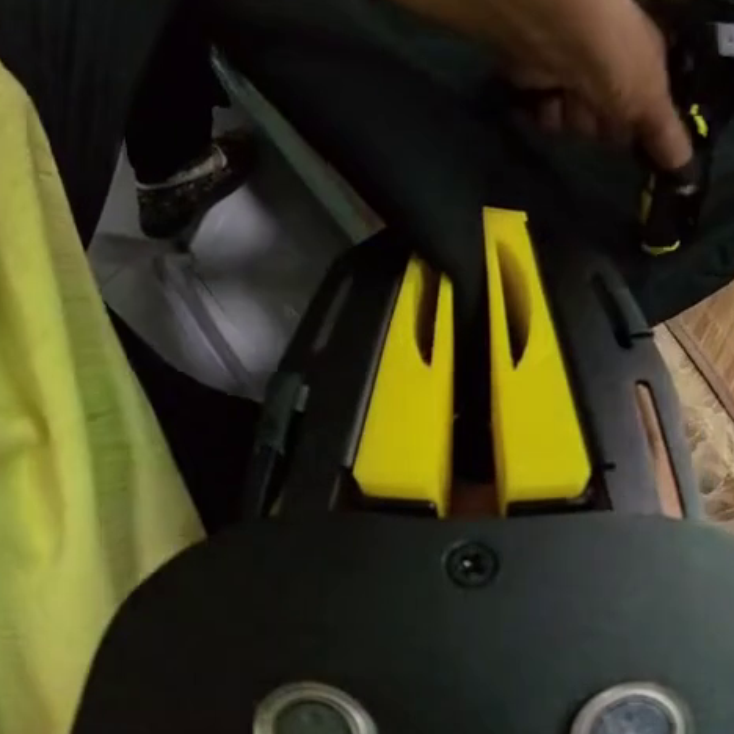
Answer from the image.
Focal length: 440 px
- camera-to-point at <712, 471> distance: 337 millimetres
- the point at <276, 592>-the point at <242, 289> closer to camera: the point at <276, 592>
- proximity winner the point at <228, 185> vs the point at <714, 337>: the point at <714, 337>
- nearest pick (the point at <717, 505>, the point at <257, 259>): the point at <717, 505>
- direct distance the point at <276, 592>–the point at <712, 471>: 442 millimetres
